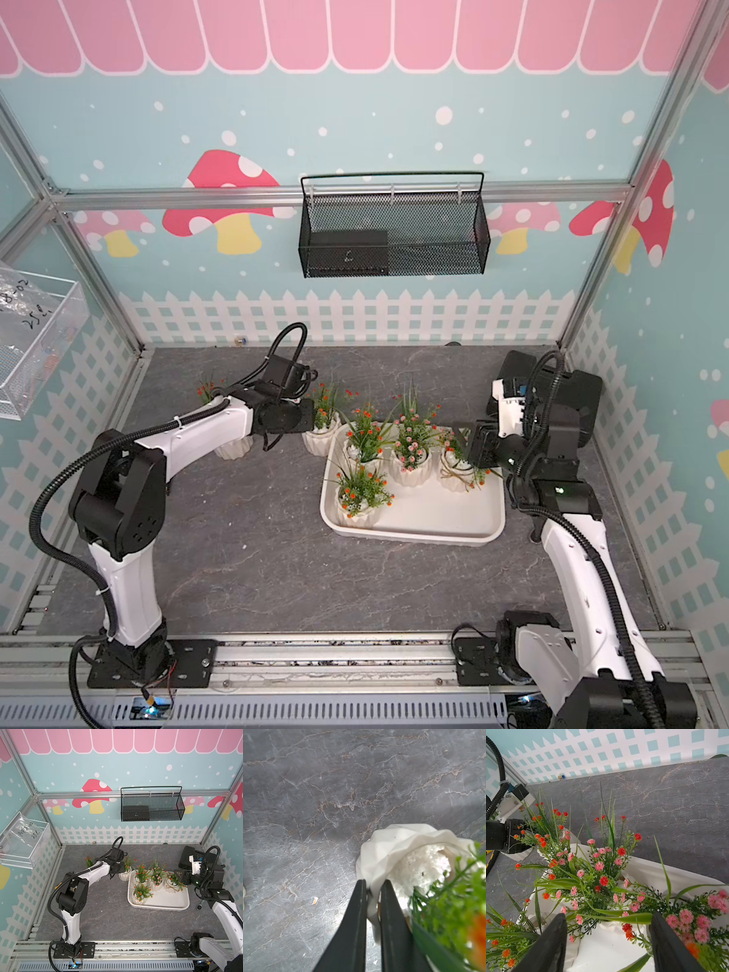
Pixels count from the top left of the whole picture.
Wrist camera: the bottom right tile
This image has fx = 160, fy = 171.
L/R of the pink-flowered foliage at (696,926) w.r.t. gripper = right
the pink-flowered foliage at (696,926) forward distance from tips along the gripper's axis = 0.026 metres
